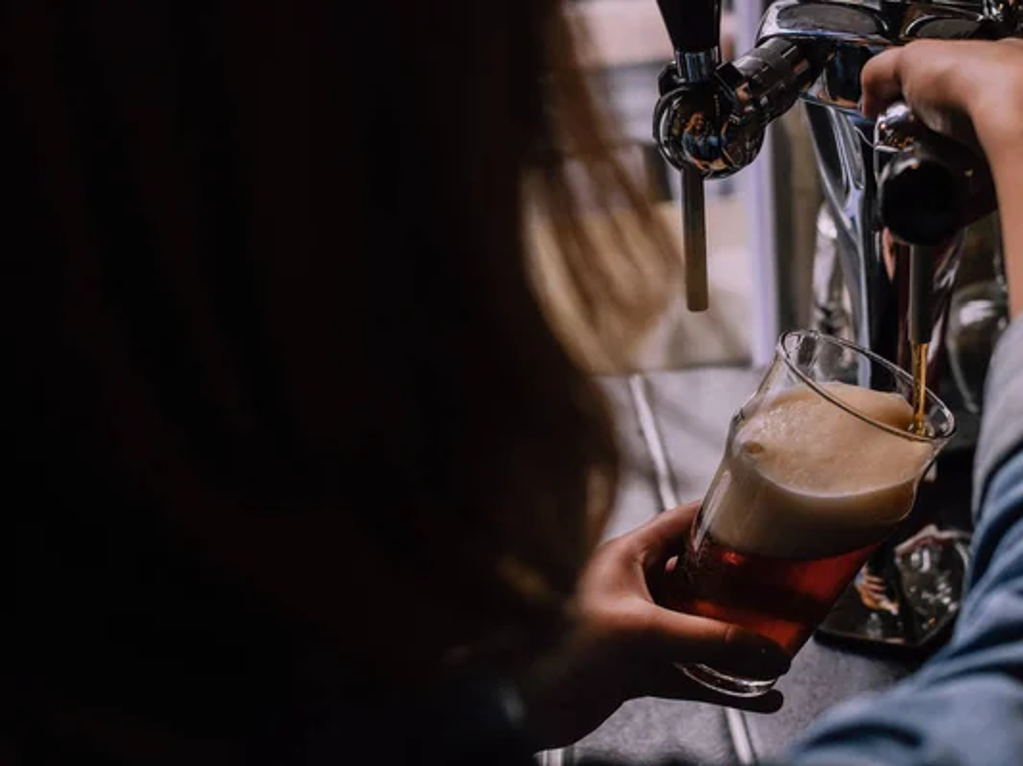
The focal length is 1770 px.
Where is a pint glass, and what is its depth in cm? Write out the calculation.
Pixel: (803, 492)
Edge pixels: (699, 680), (880, 358)
Span in pixels = √((880 - 699)² + (680 - 358)²) = 369 px
Actual span ≈ 14.2 cm
Depth = focal length × actual span / span in pixels = 1770 × 14.2 / 369 = 68.1 cm
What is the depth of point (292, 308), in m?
0.506
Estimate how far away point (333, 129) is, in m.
0.502
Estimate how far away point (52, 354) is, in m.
0.491
